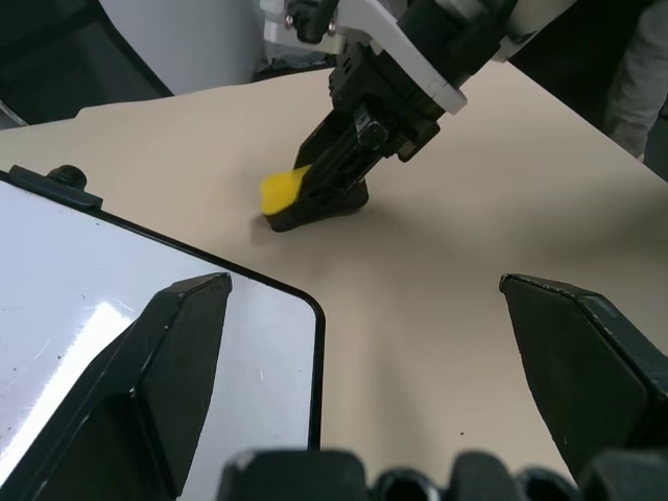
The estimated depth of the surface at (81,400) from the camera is 6 cm.
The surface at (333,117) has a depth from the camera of 24 cm.
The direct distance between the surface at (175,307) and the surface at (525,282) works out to 7 cm.
